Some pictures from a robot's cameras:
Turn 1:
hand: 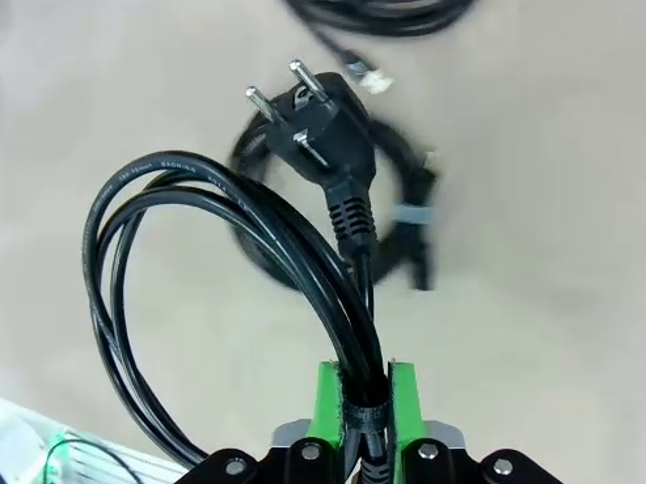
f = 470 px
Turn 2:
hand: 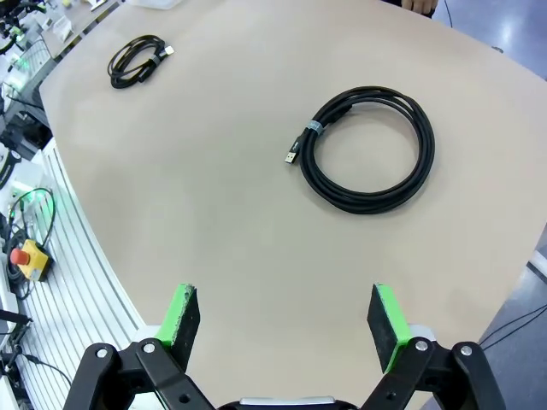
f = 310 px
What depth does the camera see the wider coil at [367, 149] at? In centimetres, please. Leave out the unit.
33.1

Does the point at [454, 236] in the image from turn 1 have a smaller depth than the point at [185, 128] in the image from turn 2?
yep

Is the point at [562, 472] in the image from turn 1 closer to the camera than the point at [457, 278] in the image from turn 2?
nope

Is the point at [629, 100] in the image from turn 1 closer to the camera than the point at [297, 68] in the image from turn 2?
yep

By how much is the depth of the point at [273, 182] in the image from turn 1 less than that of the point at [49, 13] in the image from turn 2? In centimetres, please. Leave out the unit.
148.7

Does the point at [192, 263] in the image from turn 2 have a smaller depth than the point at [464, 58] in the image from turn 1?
nope

